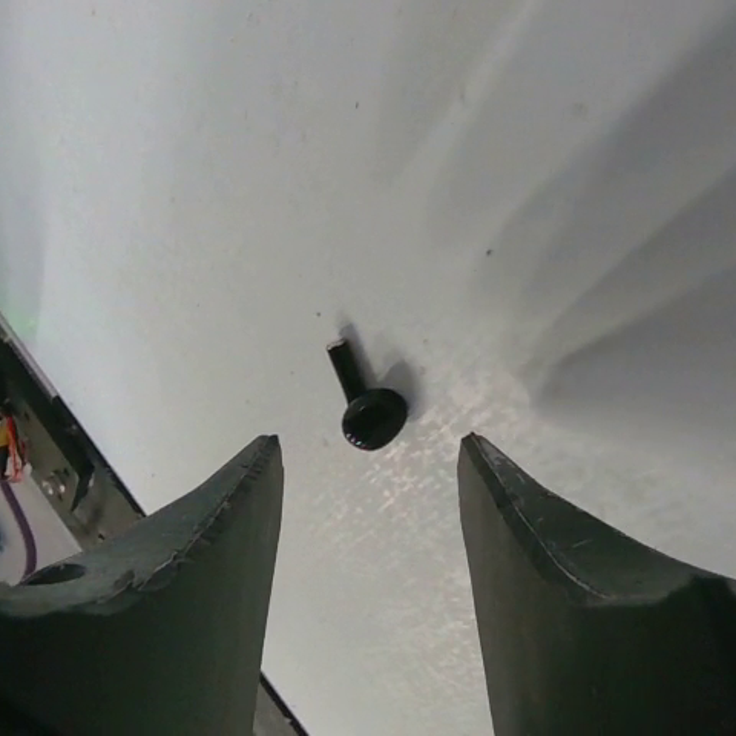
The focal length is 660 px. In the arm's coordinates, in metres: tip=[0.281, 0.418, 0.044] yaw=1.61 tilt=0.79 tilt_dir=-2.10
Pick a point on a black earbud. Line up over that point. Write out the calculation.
Black earbud: pixel (374, 417)
Spot straight below the gripper: (438, 401)
Offset right in the image ≈ -0.014 m
Offset up in the image ≈ -0.006 m
Image right, in the arm's axes = (cos(yaw), sin(yaw)) = (cos(1.61), sin(1.61)) = (-0.039, 0.999)
Image up, in the arm's axes = (-sin(yaw), cos(yaw)) = (-0.999, -0.039)
Move = offset right × image right + offset up × image up = -0.014 × (-0.039, 0.999) + (-0.006) × (-0.999, -0.039) = (0.007, -0.014) m
Goal = tip + move = (0.281, 0.418) + (0.007, -0.014) = (0.288, 0.404) m
Length of the move = √(0.007² + (-0.014)²) = 0.016 m
Lined up already (within 0.02 m)? 0.016 < 0.02, so yes
